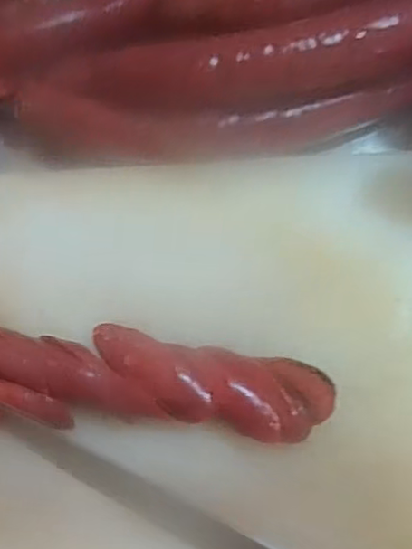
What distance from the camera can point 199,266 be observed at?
416 mm

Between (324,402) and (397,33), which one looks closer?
(324,402)

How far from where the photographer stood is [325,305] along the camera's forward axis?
40.7 centimetres

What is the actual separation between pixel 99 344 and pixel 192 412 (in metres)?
0.08

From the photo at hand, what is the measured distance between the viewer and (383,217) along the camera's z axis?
431 millimetres

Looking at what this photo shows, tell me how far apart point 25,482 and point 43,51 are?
0.29m

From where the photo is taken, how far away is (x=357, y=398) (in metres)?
0.39

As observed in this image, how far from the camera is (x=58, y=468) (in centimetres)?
36.9

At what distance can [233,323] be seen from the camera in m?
0.40

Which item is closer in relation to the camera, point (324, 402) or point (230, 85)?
point (324, 402)

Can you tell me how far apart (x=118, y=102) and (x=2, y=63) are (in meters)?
0.09

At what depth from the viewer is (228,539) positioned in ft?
1.19

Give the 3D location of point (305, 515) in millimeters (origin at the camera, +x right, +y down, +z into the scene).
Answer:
(62, 147, 363)

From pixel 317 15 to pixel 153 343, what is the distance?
0.22 m

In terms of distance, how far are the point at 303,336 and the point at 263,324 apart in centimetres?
2.6

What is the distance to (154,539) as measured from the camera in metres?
0.37

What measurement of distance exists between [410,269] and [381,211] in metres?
0.04

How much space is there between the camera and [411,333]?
40.7 centimetres

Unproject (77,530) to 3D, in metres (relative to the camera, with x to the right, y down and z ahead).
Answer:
(-0.081, 0.166, 0.362)

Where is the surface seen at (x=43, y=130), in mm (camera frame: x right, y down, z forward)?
(-117, -99, 451)
